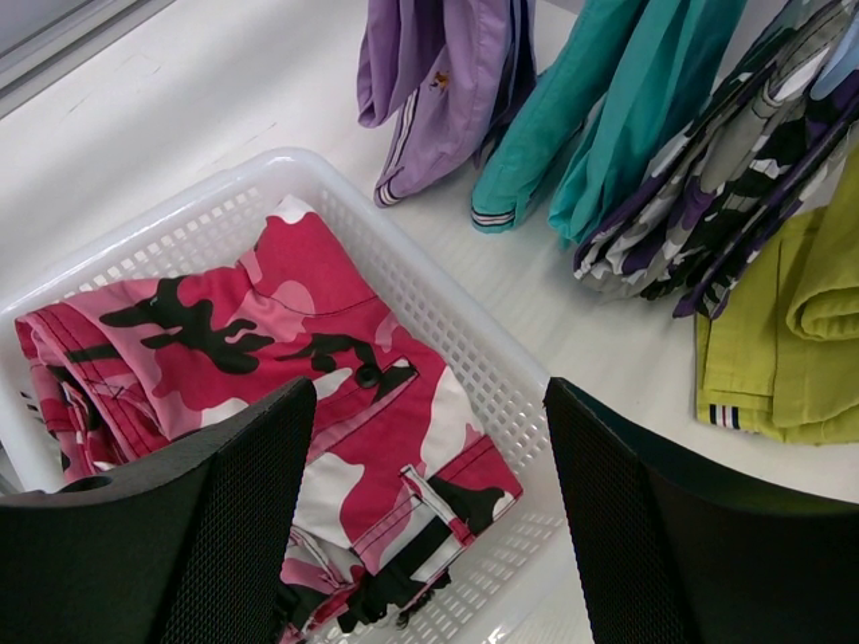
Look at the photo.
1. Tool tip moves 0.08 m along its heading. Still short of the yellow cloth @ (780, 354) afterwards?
Yes.
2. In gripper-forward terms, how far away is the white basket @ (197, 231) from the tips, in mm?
I'd say 215 mm.
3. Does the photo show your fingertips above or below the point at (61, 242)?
The fingertips appear below the point at (61, 242) in the photo.
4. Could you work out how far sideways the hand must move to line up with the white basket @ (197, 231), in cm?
Approximately 17.4 cm left.
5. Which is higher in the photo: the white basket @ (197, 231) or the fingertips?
The white basket @ (197, 231) is higher in the photo.
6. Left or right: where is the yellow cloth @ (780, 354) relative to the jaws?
Looks like right.
